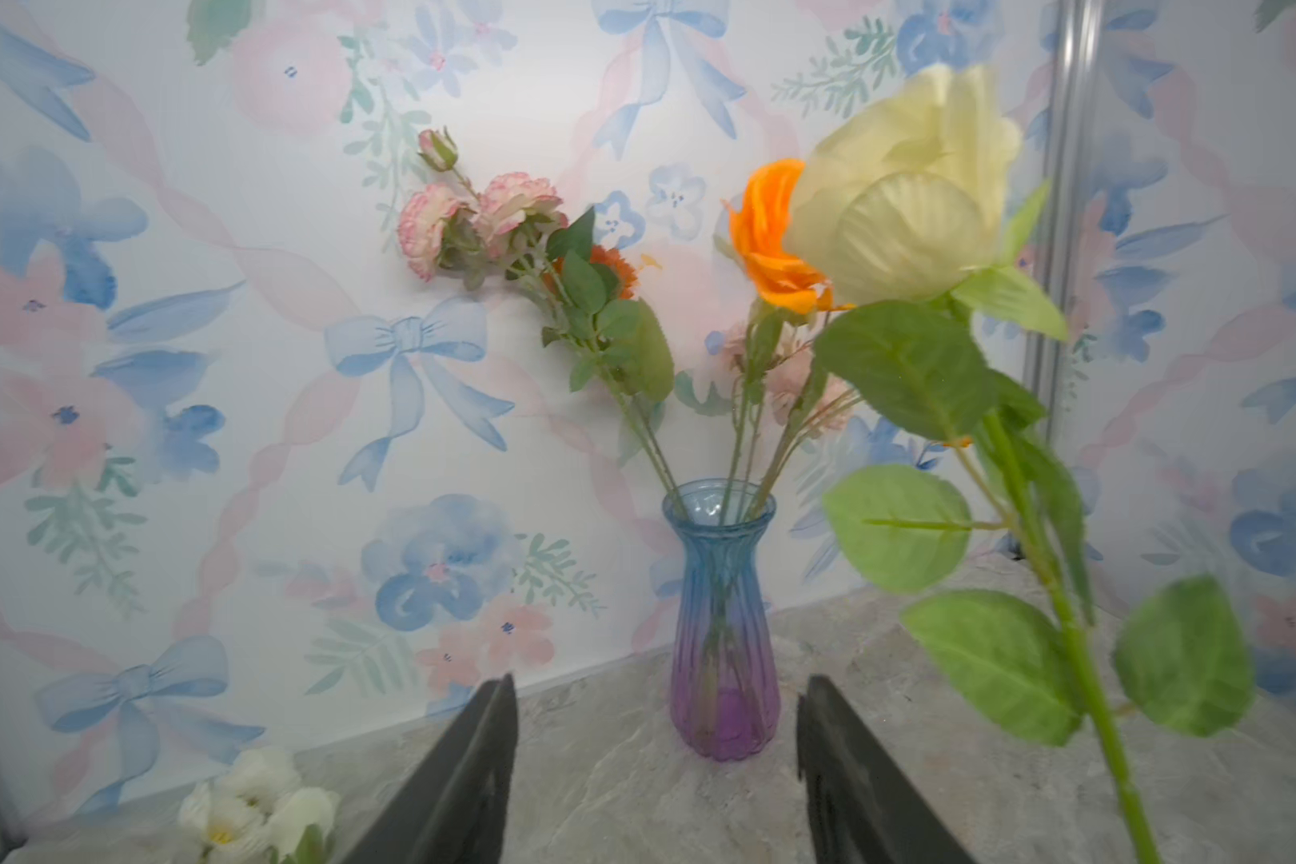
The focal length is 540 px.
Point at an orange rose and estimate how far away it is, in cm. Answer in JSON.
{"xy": [788, 280], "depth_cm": 27.0}
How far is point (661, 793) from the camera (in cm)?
46.4
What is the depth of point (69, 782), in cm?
49.1
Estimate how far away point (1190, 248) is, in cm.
59.2
